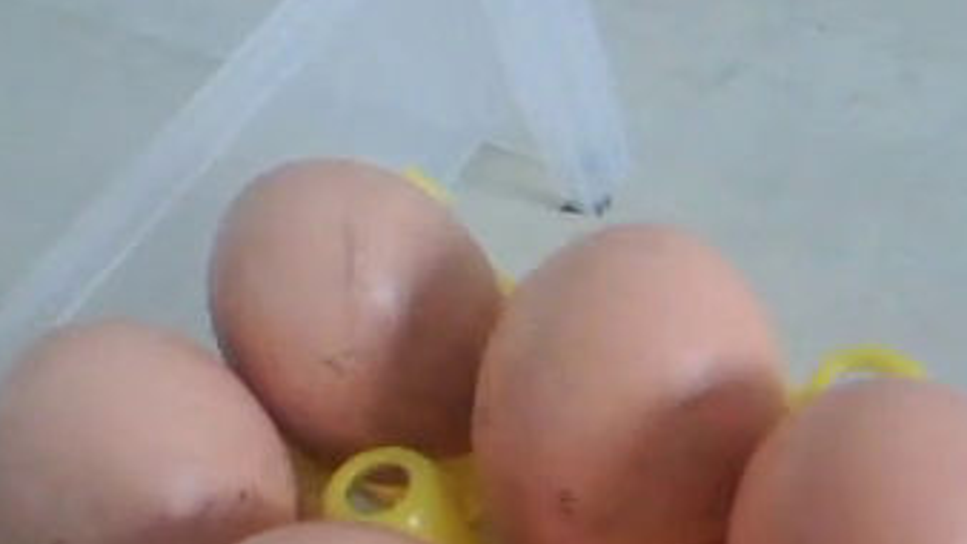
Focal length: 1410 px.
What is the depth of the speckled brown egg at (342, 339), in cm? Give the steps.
True size: about 4.3 cm
Endpoints: (315, 455), (382, 171)
Apparent size = sqrt((382 - 315)^2 + (455 - 171)^2) = 292 px
Depth = focal length * true size / apparent size = 1410 * 4.3 / 292 = 20.8 cm
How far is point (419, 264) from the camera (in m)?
0.202
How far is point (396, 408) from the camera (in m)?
0.203
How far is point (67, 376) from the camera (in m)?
0.186
